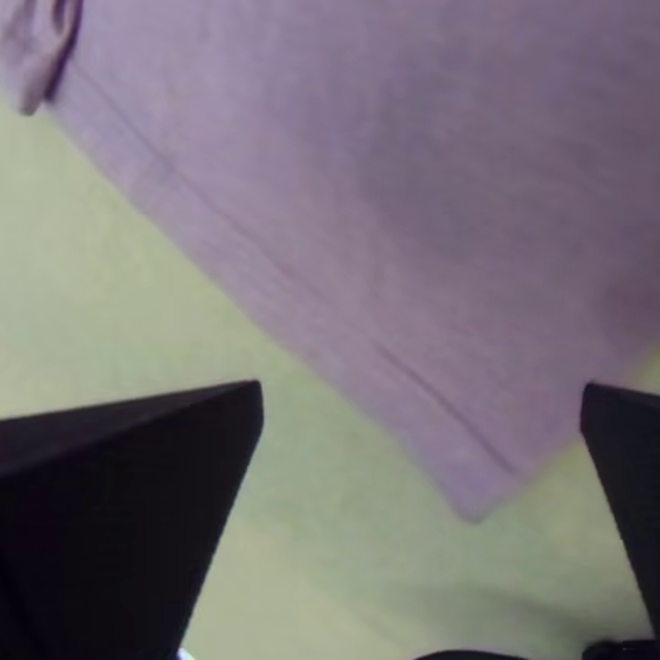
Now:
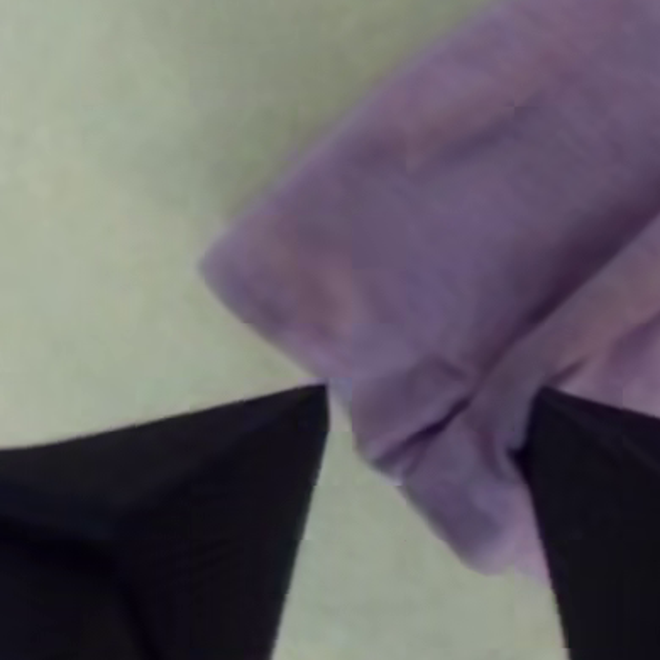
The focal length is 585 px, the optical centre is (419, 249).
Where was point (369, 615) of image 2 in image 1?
[43, 222]
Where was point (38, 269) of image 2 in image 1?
out of view
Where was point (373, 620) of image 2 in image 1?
[45, 227]
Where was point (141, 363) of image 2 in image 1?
out of view
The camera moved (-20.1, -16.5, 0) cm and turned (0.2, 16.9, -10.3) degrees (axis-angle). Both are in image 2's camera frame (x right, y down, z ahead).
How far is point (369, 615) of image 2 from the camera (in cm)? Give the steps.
Match in image 1: (43, 222)
Lens distortion: too large to triangulate
Depth by eye ≈ 16.2 cm
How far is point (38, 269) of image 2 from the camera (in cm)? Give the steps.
Match in image 1: out of view, so can't triangulate
Depth by eye ≈ 15.1 cm
